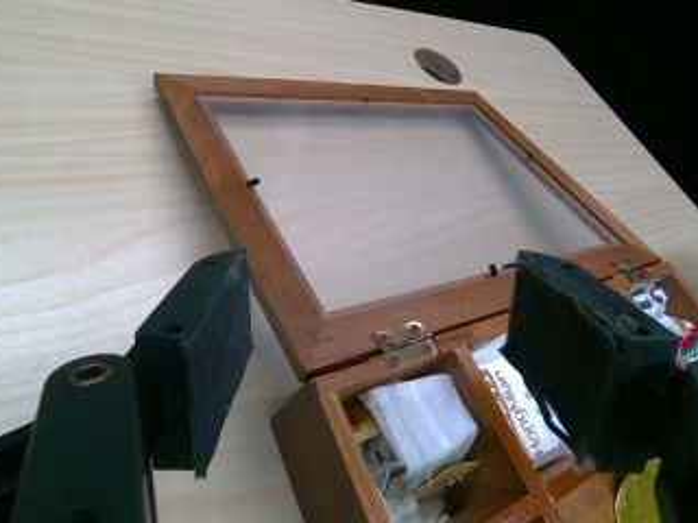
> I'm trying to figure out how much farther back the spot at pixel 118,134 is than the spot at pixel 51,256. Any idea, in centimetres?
4.8
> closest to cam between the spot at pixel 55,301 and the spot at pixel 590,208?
spot at pixel 55,301
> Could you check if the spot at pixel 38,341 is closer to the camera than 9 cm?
no
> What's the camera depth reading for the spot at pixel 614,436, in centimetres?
7.5
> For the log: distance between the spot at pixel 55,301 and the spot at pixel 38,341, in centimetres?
1.7
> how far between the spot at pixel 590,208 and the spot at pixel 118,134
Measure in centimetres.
29.1
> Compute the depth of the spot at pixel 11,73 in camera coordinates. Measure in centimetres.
23.4
